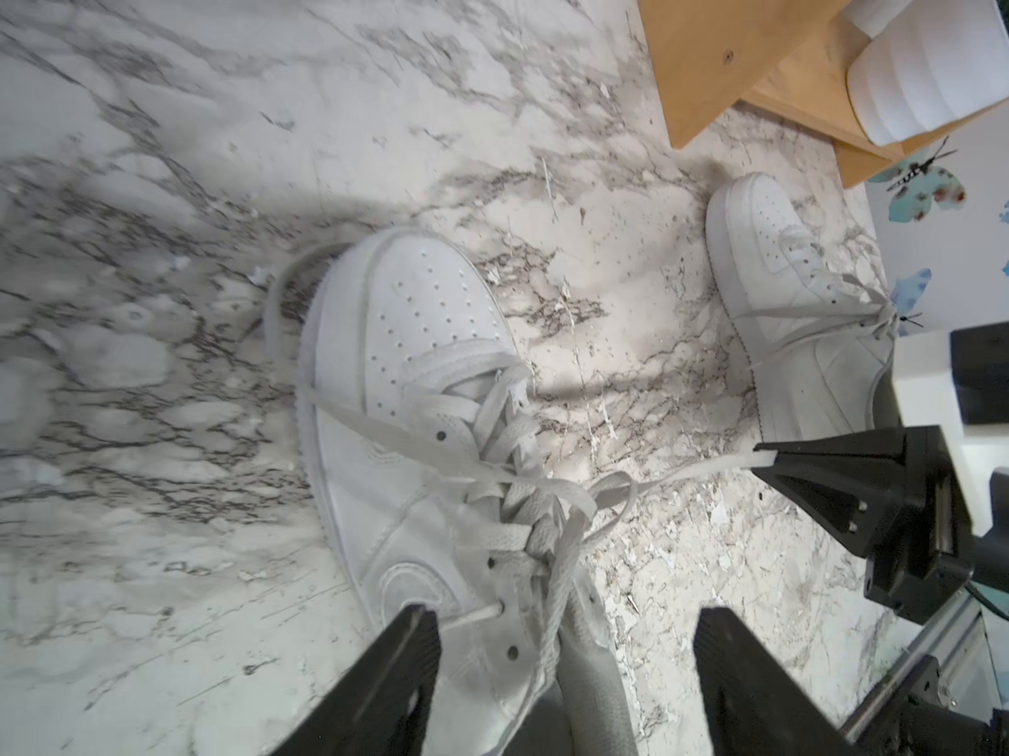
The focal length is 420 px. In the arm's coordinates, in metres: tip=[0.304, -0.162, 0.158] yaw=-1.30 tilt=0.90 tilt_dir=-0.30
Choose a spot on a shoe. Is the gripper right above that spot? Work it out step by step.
Shoe: pixel (415, 397)
Where the gripper would land: (453, 579)
Error right in the picture: about -0.015 m
Error up in the picture: about 0.063 m
Picture right, in the arm's axes = (cos(yaw), sin(yaw)) = (cos(-1.30), sin(-1.30)) = (0.267, -0.964)
Picture up, in the arm's axes = (-sin(yaw), cos(yaw)) = (0.964, 0.267)
Move = error right * picture right + error up * picture up = -0.015 * (0.267, -0.964) + 0.063 * (0.964, 0.267) = (0.057, 0.031) m
New position = tip + move = (0.304, -0.162) + (0.057, 0.031) = (0.361, -0.131) m
Length of the move = sqrt(0.057^2 + 0.031^2) = 0.065 m
Lined up (within 0.02 m)? 0.065 >= 0.02, so no
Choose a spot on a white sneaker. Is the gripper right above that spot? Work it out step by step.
White sneaker: pixel (814, 334)
Where the gripper would land: (453, 579)
Error right in the picture: about 0.290 m
Error up in the picture: about 0.147 m
Picture right, in the arm's axes = (cos(yaw), sin(yaw)) = (cos(-1.30), sin(-1.30)) = (0.267, -0.964)
Picture up, in the arm's axes = (-sin(yaw), cos(yaw)) = (0.964, 0.267)
Move = error right * picture right + error up * picture up = 0.290 * (0.267, -0.964) + 0.147 * (0.964, 0.267) = (0.219, -0.240) m
New position = tip + move = (0.304, -0.162) + (0.219, -0.240) = (0.523, -0.402) m
Length of the move = sqrt(0.219^2 + (-0.240)^2) = 0.325 m
Lined up (within 0.02 m)? 0.325 >= 0.02, so no
